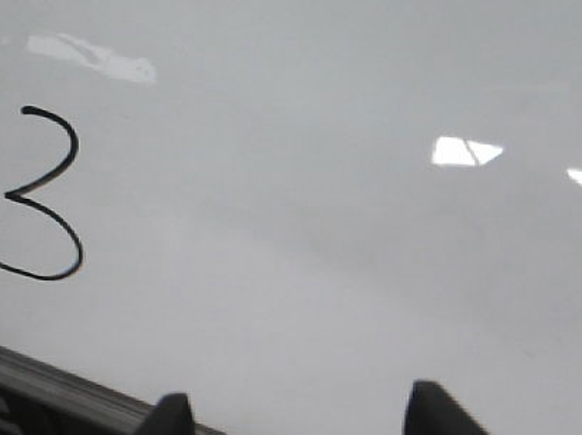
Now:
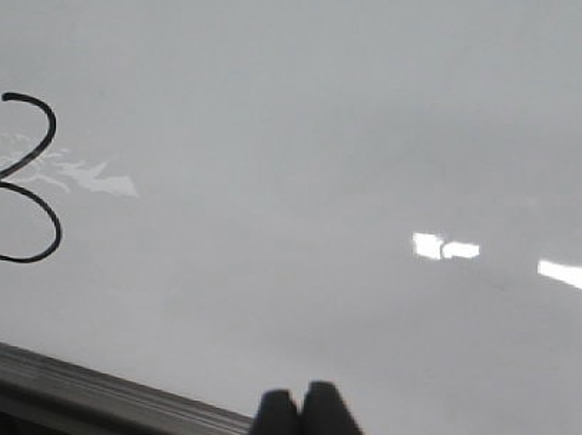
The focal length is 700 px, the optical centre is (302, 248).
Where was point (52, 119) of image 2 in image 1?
[74, 139]
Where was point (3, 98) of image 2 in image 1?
[22, 111]
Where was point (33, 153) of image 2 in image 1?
[54, 172]
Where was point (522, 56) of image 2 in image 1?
[577, 123]
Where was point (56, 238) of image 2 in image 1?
[78, 258]
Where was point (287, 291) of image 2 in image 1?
[311, 336]
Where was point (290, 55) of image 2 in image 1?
[325, 96]
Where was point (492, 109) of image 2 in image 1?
[539, 176]
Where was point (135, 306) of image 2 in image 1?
[157, 334]
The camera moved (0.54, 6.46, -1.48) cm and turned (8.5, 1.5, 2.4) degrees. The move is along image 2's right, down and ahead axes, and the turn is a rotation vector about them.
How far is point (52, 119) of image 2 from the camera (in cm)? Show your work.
Match in image 1: (74, 139)
Lens distortion: small
Corrected for the turn = (74, 139) rotated by (-8.5, -1.5, -2.4) degrees = (54, 253)
Parallax in y = 253 − 119 = 134 px
Pixels from centre = 253 − 248 = 5 px
Depth = (focal length × move down − pixels from centre × move ahead) / parallax = (700 × 6.46 − 5 × (-1.48)) / 134 = (4522 − (-7.4)) / 134 = 4529.4 / 134 = 33.8 cm
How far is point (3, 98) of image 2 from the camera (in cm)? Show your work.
Match in image 1: (22, 111)
Lens distortion: small
Corrected for the turn = (22, 111) rotated by (-8.5, -1.5, -2.4) degrees = (2, 228)
Parallax in y = 228 − 98 = 130 px
Pixels from centre = 228 − 248 = -20 px
Depth = (focal length × move down − pixels from centre × move ahead) / parallax = (700 × 6.46 − (-20) × (-1.48)) / 130 = (4522 − 29.6) / 130 = 4492.4 / 130 = 34.6 cm
